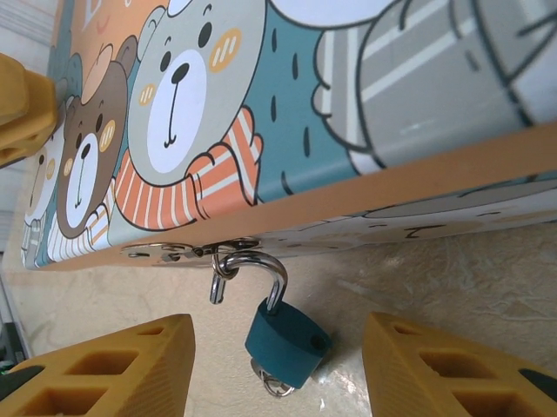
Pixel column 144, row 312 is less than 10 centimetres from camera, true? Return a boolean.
false

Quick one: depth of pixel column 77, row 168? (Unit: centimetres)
About 9.7 centimetres.

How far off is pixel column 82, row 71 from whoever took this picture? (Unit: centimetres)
About 11.2 centimetres.

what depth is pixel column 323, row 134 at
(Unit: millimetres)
Maybe 38 millimetres.

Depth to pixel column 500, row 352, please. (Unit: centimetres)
Close to 7.0 centimetres.

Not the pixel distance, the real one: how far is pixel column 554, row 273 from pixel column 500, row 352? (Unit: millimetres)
Roughly 25 millimetres in a straight line.

